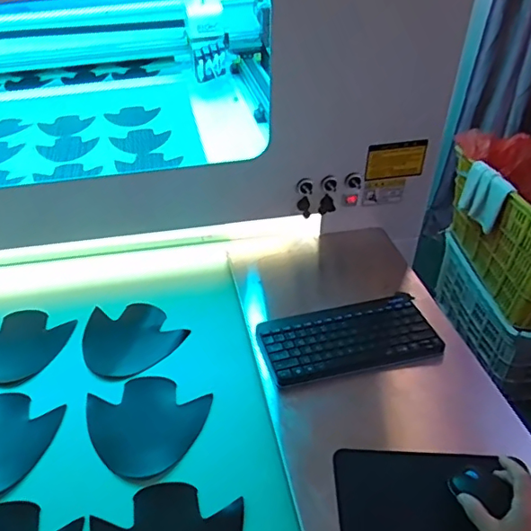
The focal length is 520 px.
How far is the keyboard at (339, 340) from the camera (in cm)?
86.7
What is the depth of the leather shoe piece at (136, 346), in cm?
96.4
